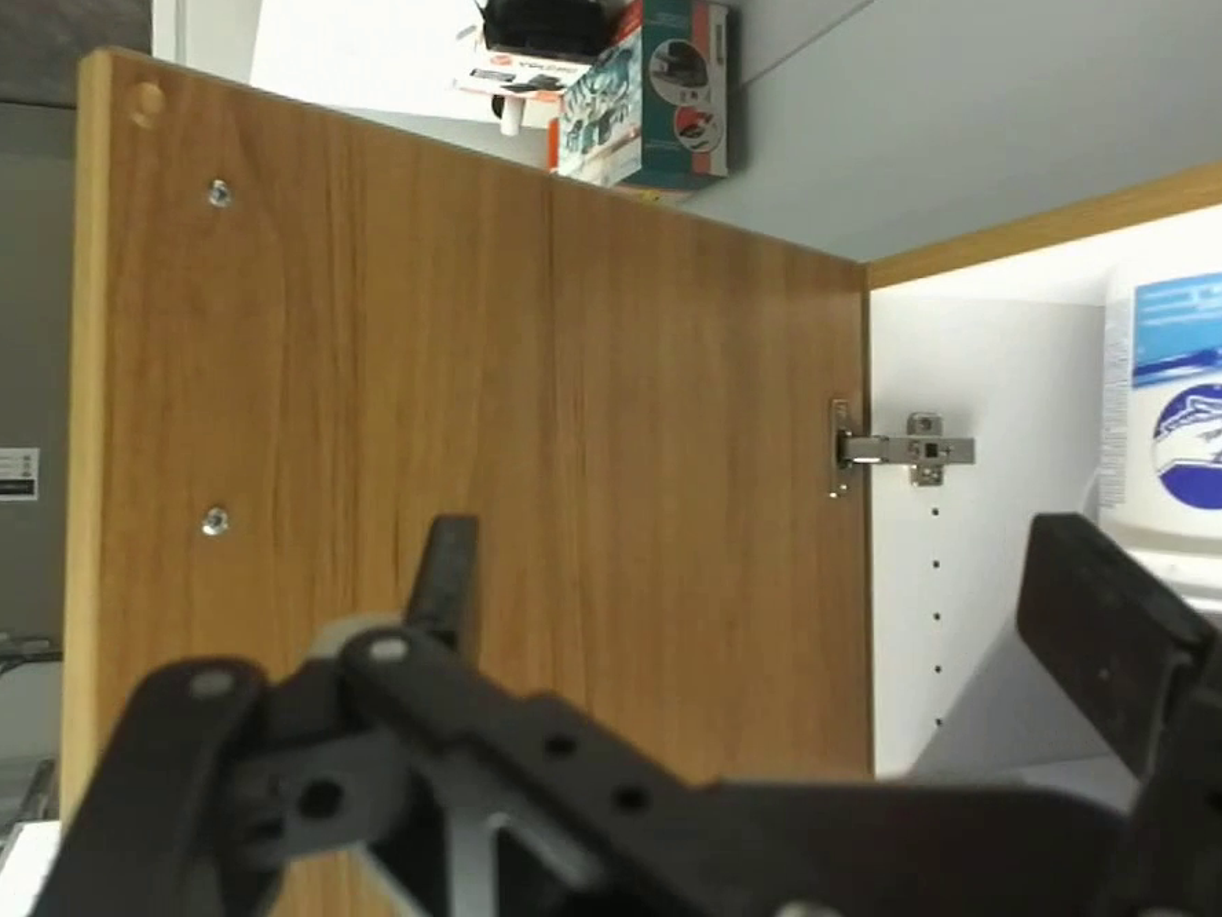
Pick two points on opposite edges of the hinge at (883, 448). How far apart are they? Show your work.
True span ≈ 7.6 cm
Endpoints: (833, 448), (974, 448)
Span in pixels = 974 − 833 = 141 px
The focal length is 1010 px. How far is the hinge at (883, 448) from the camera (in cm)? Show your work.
Distance = focal length × true span ÷ span in pixels = 1010 × 7.6 ÷ 141 = 54.4 cm
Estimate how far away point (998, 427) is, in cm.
51.2
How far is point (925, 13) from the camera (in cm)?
106.1
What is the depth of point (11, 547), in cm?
405.2
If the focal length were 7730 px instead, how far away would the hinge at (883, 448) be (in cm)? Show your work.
Distance = focal length × true span ÷ span in pixels = 7730 × 7.6 ÷ 141 = 416.7 cm
